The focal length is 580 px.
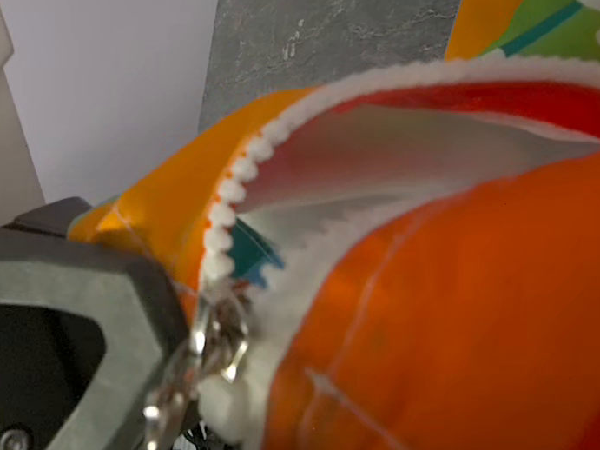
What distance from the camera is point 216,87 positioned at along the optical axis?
579mm

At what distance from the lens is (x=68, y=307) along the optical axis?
98 millimetres

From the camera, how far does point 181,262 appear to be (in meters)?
0.09

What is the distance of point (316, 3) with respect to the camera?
445 millimetres

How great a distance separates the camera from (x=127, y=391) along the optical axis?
96 millimetres

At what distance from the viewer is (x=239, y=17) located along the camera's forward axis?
542mm

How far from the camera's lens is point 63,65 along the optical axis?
56.7 centimetres

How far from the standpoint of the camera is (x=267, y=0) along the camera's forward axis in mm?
502

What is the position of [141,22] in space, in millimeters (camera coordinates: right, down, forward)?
(-170, -205, 590)

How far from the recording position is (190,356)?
0.288ft
